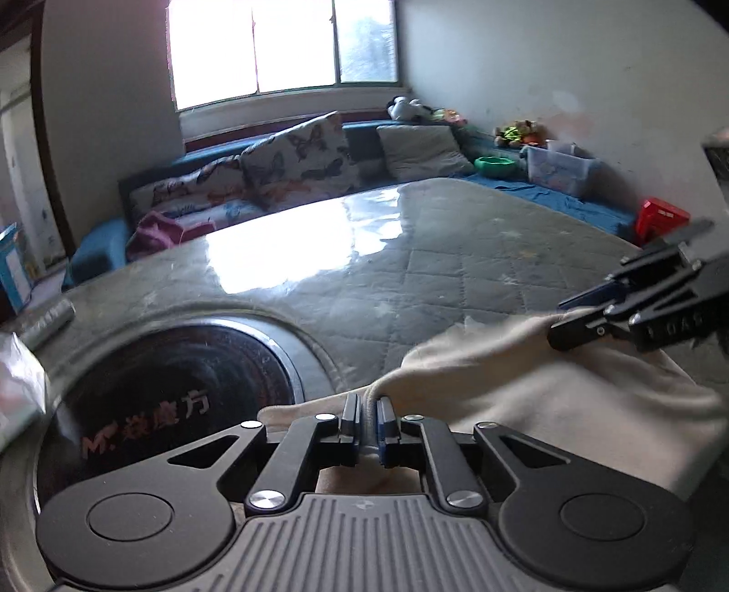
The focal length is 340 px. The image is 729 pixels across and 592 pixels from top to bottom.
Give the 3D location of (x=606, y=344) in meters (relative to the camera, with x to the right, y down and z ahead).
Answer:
(0.172, 0.018, 0.197)

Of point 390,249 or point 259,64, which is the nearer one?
point 390,249

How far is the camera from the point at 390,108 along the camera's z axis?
210.2 centimetres

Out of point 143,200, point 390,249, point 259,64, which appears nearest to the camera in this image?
point 390,249

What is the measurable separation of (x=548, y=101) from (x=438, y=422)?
94.79 inches

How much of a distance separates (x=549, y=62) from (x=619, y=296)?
7.504ft

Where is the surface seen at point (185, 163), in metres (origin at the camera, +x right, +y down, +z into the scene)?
(-0.932, -0.805, 1.426)

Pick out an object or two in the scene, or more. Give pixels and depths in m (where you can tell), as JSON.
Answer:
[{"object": "grey quilted table", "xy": [456, 273], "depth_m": 0.312}, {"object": "cream cloth", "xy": [547, 401], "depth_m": 0.164}, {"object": "black round plate", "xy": [160, 387], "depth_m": 0.209}, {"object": "remote", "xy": [46, 319]}]

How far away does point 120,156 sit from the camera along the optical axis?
1.26 meters

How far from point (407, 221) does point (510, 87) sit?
2245mm

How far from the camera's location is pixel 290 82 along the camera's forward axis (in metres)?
2.17

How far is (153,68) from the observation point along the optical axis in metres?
1.12

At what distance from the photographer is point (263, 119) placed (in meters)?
2.11

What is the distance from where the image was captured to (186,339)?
253 millimetres

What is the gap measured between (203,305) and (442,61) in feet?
9.56

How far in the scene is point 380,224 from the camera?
42.5 cm

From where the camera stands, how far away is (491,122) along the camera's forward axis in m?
2.10

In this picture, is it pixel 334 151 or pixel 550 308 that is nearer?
pixel 550 308
